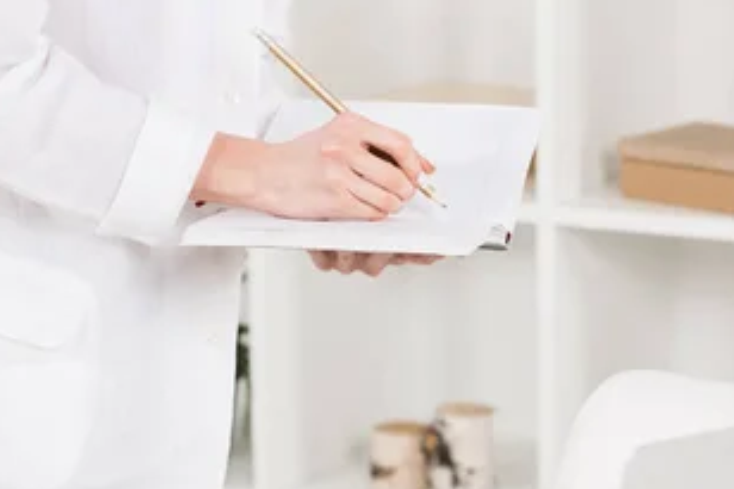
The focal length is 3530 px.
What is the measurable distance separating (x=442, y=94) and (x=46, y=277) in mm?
1979

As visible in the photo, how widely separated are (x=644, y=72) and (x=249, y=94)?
195cm

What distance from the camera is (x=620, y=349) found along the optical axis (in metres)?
5.15

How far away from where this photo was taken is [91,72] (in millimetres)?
3094

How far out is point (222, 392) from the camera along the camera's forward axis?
335cm

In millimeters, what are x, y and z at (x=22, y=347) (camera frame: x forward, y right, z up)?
(3222, -315, -94)

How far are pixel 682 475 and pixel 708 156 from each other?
104 inches

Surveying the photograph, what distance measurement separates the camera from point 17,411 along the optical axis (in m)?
3.23

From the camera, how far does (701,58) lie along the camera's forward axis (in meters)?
5.20

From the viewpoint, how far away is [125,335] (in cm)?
327

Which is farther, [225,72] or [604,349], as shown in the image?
[604,349]

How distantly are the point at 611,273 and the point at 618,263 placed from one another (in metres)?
0.04

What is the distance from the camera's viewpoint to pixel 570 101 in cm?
481

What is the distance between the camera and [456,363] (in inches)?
221

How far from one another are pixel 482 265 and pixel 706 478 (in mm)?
3430

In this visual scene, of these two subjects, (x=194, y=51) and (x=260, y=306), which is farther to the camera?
(x=260, y=306)

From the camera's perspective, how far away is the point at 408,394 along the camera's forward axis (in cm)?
561

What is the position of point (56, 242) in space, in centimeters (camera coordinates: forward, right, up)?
(322, -28, 0)

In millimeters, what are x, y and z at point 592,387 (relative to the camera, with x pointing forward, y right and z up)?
(5026, 321, -204)

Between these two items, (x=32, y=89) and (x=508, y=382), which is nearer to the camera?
(x=32, y=89)

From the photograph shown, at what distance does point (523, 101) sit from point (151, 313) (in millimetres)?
1808
